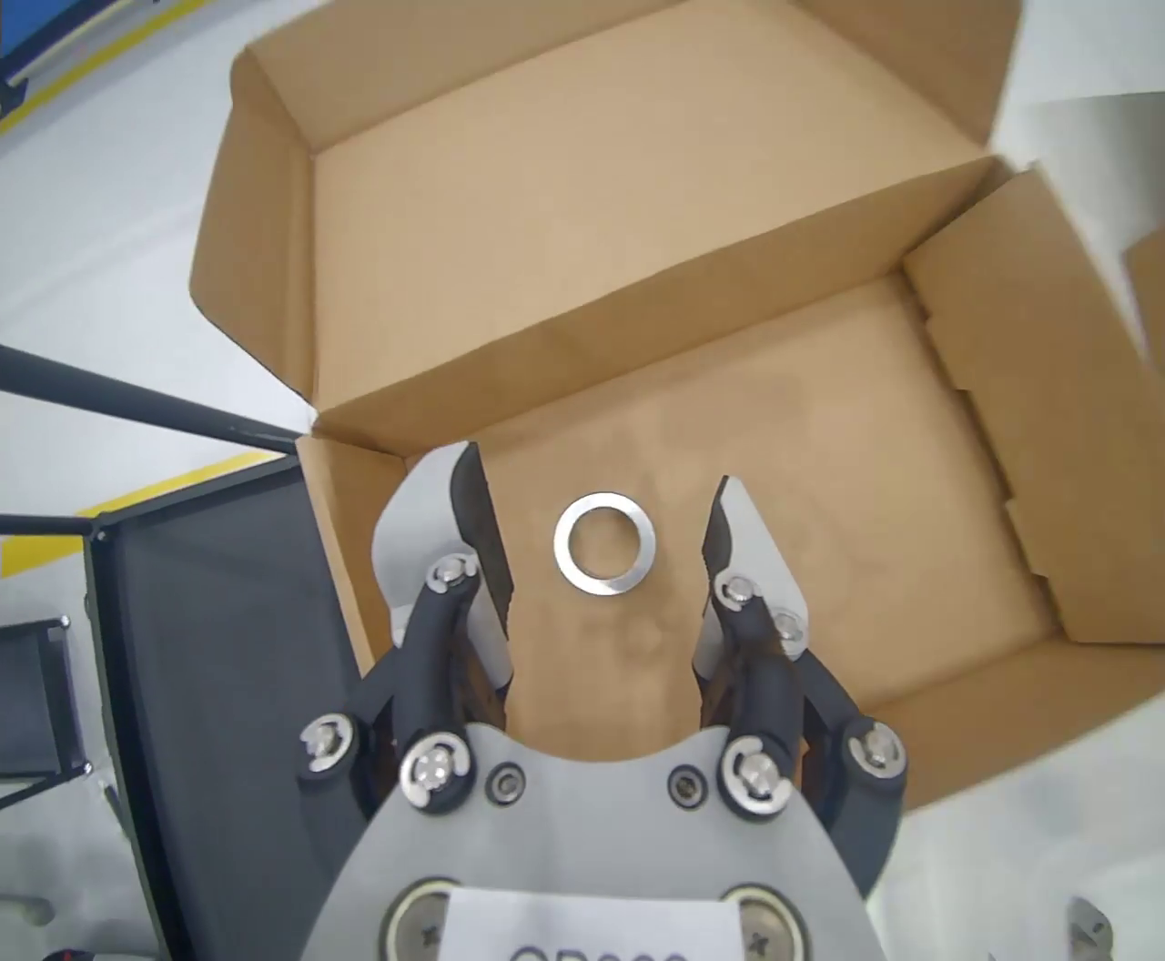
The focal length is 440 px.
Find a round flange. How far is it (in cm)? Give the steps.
Position in the image: (596, 585)
Opposite edges: (604, 491), (604, 595)
Apparent size = 595 - 491 = 104 px
Physical size ≈ 5.3 cm
Depth = focal length * physical size / apparent size = 440 * 5.3 / 104 = 22.4 cm
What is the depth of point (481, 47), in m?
0.22
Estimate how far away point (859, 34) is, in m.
0.20
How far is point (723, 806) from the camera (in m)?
0.06
